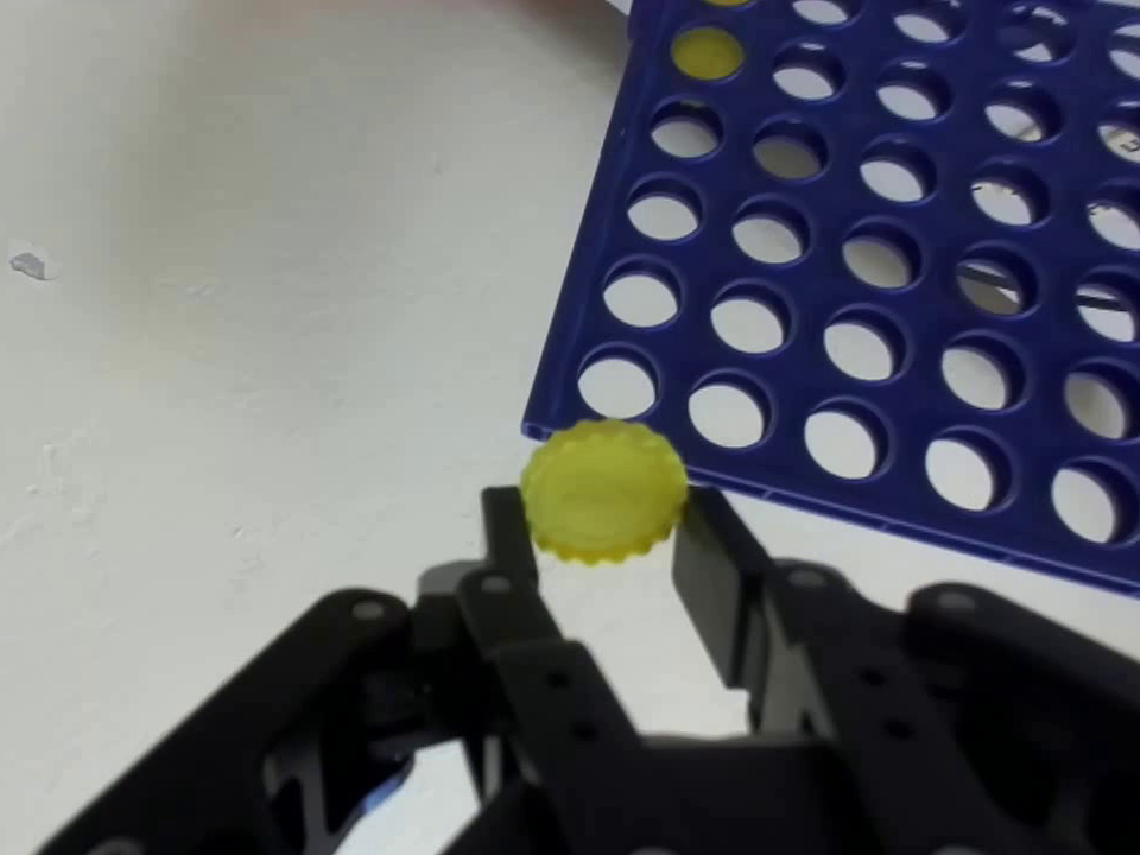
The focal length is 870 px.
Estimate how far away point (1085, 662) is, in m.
0.11
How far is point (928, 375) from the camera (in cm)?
26.1
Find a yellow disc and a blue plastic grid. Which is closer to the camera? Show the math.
Yellow disc: at (603, 476), depth ≈ 15.7 cm
Blue plastic grid: at (1042, 57), depth ≈ 29.7 cm
Comparison: 15.7 < 29.7
Answer: yellow disc
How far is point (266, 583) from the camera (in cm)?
37.4
